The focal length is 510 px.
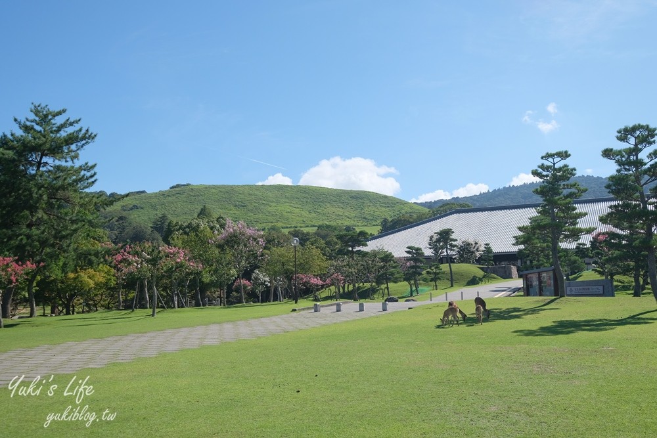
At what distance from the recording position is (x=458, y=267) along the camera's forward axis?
64500 mm

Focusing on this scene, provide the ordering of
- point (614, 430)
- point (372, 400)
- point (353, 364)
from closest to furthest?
1. point (614, 430)
2. point (372, 400)
3. point (353, 364)

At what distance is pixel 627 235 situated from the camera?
2206cm

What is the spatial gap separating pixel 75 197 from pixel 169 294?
2202 cm

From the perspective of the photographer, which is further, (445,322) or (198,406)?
(445,322)

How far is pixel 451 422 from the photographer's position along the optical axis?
6637 mm

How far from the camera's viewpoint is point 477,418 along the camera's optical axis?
22.1 ft

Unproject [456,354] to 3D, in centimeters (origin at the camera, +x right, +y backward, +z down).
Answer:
(309, -1225, 328)

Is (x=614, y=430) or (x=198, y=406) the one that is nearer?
(x=614, y=430)

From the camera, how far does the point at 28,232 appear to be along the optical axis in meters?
32.5

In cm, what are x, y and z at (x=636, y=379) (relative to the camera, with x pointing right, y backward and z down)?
(516, -846, 268)

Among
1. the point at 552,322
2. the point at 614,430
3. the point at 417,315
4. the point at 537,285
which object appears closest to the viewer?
the point at 614,430

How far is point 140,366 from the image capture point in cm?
1248

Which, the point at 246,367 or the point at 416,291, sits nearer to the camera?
the point at 246,367

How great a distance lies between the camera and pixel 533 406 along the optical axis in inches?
283

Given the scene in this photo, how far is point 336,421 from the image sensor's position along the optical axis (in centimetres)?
690

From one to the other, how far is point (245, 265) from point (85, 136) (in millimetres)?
19193

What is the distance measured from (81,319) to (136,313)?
205 inches

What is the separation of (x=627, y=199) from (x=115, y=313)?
3542cm

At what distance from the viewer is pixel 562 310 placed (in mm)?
24391

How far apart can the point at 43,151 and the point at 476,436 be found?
3523 centimetres

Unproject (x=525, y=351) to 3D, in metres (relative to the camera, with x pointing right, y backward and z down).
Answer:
(4.74, -12.15, 3.19)

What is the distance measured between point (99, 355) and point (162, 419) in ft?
29.1
